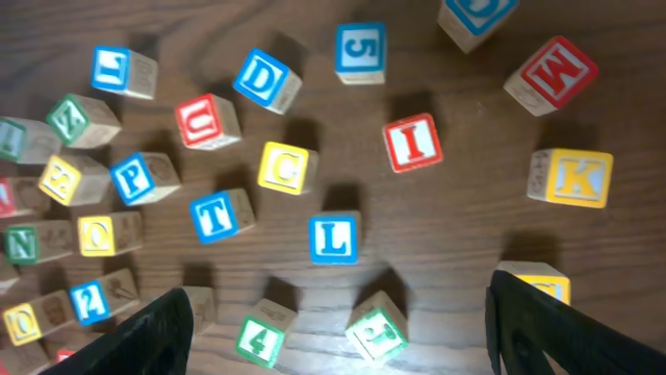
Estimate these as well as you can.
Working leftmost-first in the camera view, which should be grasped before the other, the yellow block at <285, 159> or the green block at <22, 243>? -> The green block.
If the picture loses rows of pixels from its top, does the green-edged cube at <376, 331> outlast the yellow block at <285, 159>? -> Yes.
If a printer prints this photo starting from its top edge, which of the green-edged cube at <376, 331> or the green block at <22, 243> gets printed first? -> The green block.
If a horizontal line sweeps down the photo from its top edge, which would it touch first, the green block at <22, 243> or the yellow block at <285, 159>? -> The yellow block.
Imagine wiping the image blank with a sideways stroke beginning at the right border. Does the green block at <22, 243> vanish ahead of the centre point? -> No.
